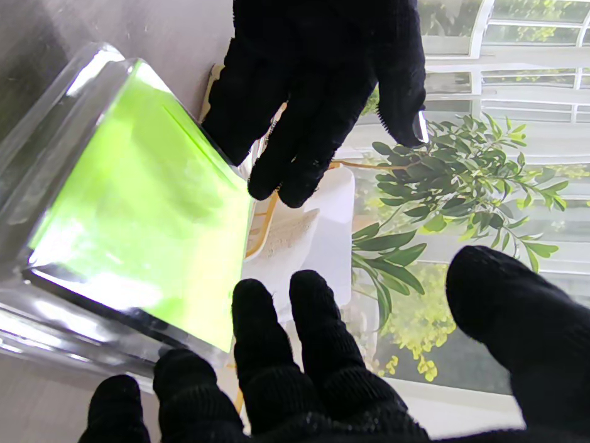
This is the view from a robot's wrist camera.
Give me the depth of point (372, 355). Report lengths in mm. 481
Say the depth of the lid @ (130, 204). Report lengths in mm. 135
At what distance from the camera does point (338, 382) appear? Report lengths in mm. 90
What is the direct line distance between the lid @ (130, 204) and point (525, 379)? Report lengths in mm. 134
Depth to point (92, 236), please. Report lengths in mm. 116
Taking depth into account, what's the distance between point (338, 382) and point (255, 112)? Report lengths in mm. 172
Point (525, 379) and point (79, 275): which one is nearer to the camera? point (525, 379)
